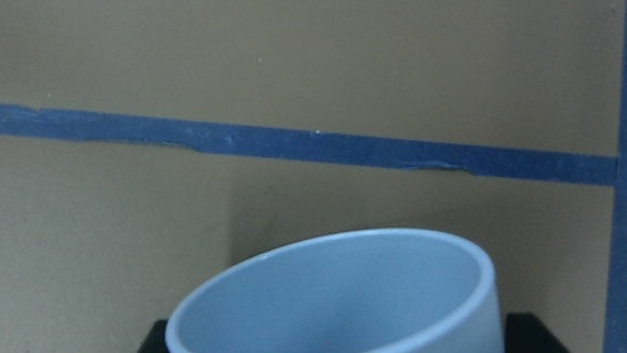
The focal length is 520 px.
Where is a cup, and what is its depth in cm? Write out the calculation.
Location: (375, 317)
Endpoints: (170, 318), (499, 318)
Size in the image = 499 − 170 = 329 px
True size ≈ 8.7 cm
Depth = focal length × true size / size in the image = 520 × 8.7 / 329 = 13.8 cm
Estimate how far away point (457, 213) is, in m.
0.171
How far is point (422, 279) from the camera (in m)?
0.150
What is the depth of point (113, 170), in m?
0.165
